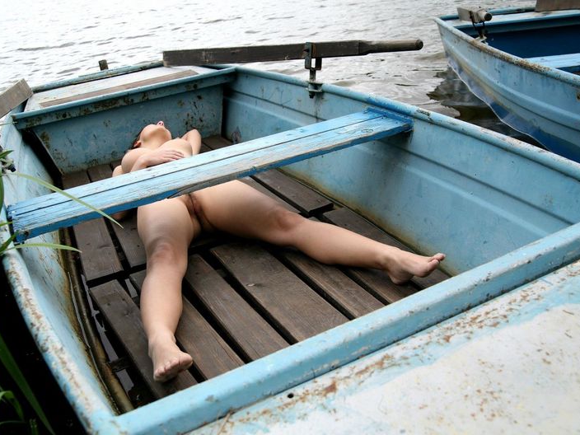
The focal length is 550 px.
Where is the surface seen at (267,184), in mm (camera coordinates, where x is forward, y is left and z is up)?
(3042, 125, 185)

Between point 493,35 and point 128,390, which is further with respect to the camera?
point 493,35

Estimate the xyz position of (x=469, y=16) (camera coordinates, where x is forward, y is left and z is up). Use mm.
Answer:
(4634, -1502, 1682)

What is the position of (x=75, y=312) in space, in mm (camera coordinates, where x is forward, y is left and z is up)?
(2104, 825, -366)

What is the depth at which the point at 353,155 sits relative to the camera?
9.11ft

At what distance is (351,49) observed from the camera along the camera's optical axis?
2827mm

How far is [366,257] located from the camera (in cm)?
206

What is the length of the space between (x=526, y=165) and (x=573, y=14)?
415cm

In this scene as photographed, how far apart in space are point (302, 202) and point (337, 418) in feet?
6.15

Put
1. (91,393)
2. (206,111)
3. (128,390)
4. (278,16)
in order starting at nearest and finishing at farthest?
(91,393) < (128,390) < (206,111) < (278,16)

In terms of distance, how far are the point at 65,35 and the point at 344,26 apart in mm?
6453

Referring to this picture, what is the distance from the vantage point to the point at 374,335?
1109 millimetres

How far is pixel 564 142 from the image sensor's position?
11.9ft

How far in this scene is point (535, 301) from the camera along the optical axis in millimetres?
1201

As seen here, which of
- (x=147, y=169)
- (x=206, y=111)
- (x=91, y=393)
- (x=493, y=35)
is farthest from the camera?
(x=493, y=35)

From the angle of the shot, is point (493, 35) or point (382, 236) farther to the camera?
point (493, 35)

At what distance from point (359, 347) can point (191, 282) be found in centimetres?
124

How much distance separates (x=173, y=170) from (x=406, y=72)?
627 cm

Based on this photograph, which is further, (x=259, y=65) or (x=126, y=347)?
(x=259, y=65)

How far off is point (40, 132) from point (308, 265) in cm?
214

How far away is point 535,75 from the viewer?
361 centimetres

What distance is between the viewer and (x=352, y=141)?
7.50 feet

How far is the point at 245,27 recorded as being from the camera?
41.2ft
